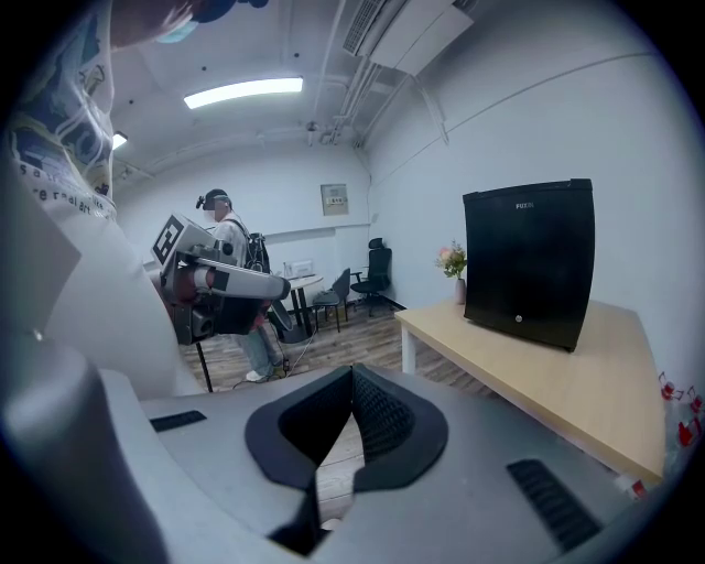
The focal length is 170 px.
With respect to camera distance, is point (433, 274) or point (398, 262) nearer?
point (433, 274)

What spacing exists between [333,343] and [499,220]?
1928 millimetres

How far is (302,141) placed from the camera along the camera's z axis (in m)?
2.434

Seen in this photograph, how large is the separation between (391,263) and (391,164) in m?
1.555

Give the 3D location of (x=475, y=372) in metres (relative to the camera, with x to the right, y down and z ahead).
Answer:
(0.344, 0.257, 0.378)

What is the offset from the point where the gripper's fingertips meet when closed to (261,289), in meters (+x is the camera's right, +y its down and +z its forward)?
(-0.086, -0.046, 0.049)

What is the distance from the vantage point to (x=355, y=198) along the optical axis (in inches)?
114.56

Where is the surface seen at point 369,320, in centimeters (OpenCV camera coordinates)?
(23.7, 56.5, 246.7)

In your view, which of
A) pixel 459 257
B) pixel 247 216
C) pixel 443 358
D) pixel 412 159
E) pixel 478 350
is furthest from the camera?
pixel 247 216

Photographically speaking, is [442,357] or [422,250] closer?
[442,357]

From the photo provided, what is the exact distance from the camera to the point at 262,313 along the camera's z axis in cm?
20.2

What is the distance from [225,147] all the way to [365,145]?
2575mm

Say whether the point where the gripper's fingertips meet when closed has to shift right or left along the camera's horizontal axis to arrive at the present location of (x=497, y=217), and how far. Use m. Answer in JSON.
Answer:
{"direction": "right", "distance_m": 0.463}

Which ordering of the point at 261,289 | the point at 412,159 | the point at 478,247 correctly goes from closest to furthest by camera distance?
the point at 261,289 < the point at 478,247 < the point at 412,159

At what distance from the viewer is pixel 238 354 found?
5.886 ft

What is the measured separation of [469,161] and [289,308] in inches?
128.15

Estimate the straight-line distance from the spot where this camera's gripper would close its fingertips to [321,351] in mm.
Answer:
1859

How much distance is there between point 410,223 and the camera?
2.094 metres

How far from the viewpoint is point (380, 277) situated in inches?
101.95

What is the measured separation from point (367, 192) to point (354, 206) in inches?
15.73

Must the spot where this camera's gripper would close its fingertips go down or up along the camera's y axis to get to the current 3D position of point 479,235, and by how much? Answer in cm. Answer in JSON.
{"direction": "up", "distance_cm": 21.6}

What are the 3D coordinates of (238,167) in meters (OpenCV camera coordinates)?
(-1.999, -1.988, 2.221)

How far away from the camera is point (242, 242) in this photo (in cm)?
115.9

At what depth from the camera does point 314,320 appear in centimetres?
258.6

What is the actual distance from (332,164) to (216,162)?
212.4cm

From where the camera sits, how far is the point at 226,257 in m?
0.197

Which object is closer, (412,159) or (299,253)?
(412,159)
